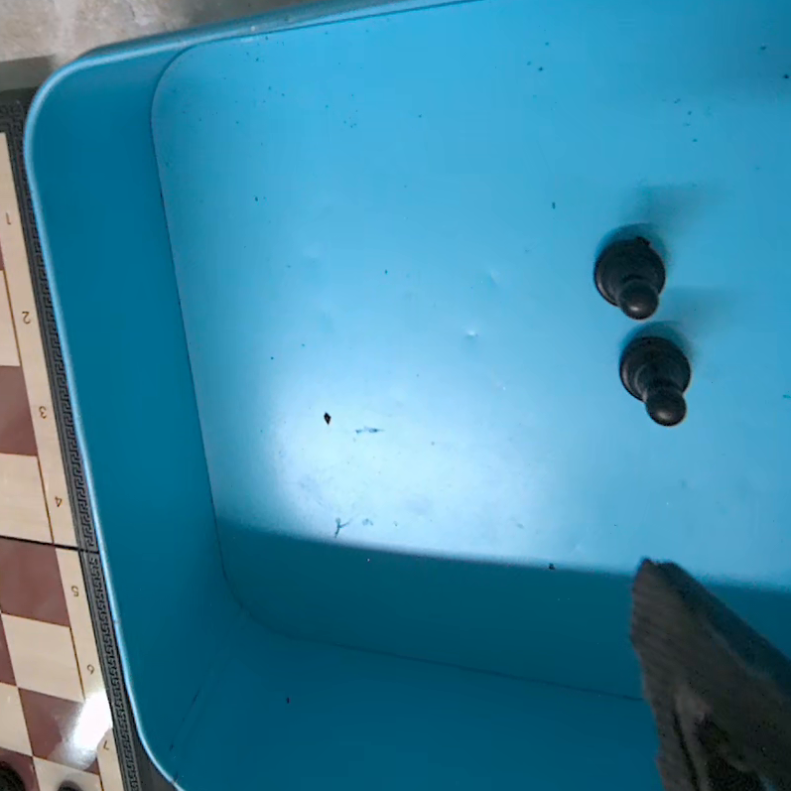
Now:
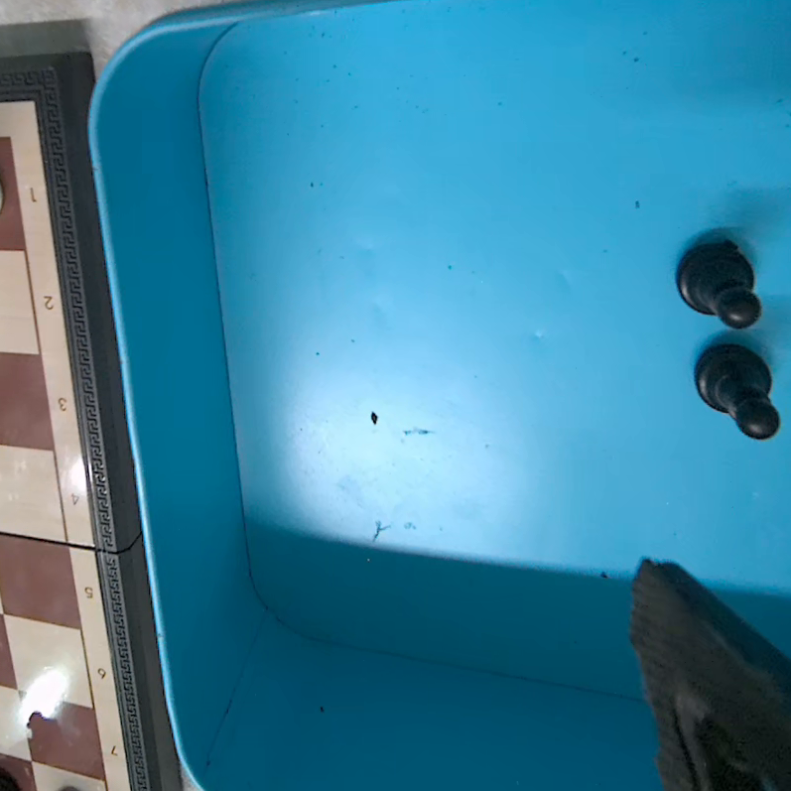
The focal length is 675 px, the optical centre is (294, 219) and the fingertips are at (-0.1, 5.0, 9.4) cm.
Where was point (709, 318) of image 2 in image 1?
[619, 311]
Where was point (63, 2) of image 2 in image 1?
[30, 41]
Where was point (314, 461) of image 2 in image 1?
[275, 461]
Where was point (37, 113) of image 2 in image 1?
[8, 143]
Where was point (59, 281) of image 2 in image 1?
[34, 297]
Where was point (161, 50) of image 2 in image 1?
[102, 75]
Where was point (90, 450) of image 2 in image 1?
[69, 454]
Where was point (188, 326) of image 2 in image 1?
[142, 333]
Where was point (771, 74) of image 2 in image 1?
[668, 77]
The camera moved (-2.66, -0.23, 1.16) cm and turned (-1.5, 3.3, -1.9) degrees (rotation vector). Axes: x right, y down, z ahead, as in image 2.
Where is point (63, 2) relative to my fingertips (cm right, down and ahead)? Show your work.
Same point in image 1: (30, 41)
Lens distortion: small
Corrected for the turn = (30, 41) rotated by (1.5, -3.3, 1.9) degrees = (-12, 8)
Parallax in x = -12 − 63 = -75 px
Pixels from centre = -12 − 294 = -306 px
Depth = (focal length × move right − pixels from centre × move ahead) / parallax = (675 × (-2.66) − (-306) × 1.16) / (-75) = (-1795.5 − (-354.96)) / (-75) = -1440.54 / (-75) = 19.2 cm
Right of the camera ≈ -6.6 cm
Down from the camera ≈ -5.8 cm
From the fingertips = (right, down, depth) − fingertips = (-6.6, -5.8, 19.2) − (-0.1, 5.0, 9.4) = (-6.5, -10.8, 9.8) cm
Between the fingers? no
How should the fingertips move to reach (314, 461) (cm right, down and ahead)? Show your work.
Same point in image 1: (275, 461)
Lens distortion: small
Corrected for the turn = (275, 461) rotated by (1.5, -3.3, 1.9) degrees = (229, 441)
Parallax in x = 229 − 314 = -85 px
Pixels from centre = 229 − 294 = -65 px
Depth = (focal length × move right − pixels from centre × move ahead) / parallax = (675 × (-2.66) − (-65) × 1.16) / (-85) = (-1795.5 − (-75.4)) / (-85) = -1720.1 / (-85) = 20.2 cm
Right of the camera ≈ 0.6 cm
Down from the camera ≈ 6.8 cm
From the fingertips = (right, down, depth) − fingertips = (0.6, 6.8, 20.2) − (-0.1, 5.0, 9.4) = (0.7, 1.8, 10.8) cm
Between the fingers? no
